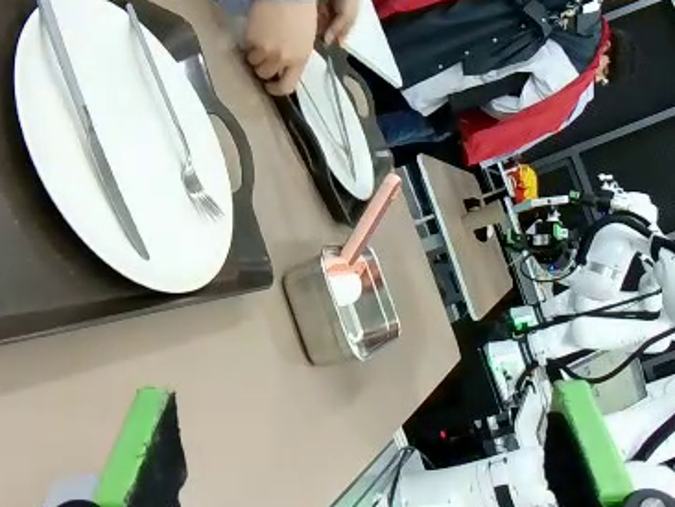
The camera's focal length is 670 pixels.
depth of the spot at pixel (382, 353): 90.6 cm
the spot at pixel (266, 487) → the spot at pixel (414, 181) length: 179.1 cm
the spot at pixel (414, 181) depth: 225.3 cm
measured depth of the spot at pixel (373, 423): 79.7 cm
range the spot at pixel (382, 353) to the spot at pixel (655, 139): 429.7 cm
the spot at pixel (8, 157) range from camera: 39.7 cm
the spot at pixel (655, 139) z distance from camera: 444.4 cm
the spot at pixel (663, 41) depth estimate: 434.4 cm
